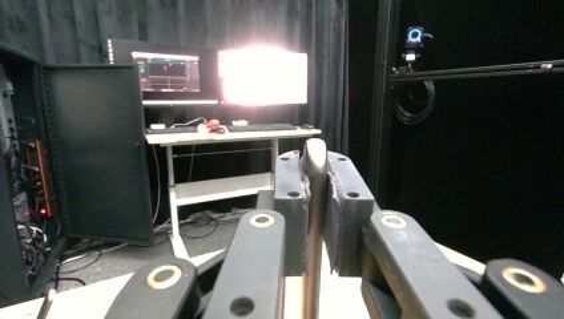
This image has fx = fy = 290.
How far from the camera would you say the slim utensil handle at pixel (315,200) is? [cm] From where the picture was taken, the slim utensil handle at pixel (315,200) is about 9.6 centimeters away.
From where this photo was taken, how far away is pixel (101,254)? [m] In camera coordinates, pixel (101,254) has a depth of 1.723 meters.
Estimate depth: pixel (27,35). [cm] Looking through the camera, pixel (27,35) is about 151.7 centimeters away.
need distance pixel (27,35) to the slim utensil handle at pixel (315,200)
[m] A straight line from pixel (27,35) to the slim utensil handle at pixel (315,200) would be 2.081 meters long.
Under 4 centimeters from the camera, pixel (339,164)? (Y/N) N.
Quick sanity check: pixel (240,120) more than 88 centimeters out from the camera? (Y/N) Y.
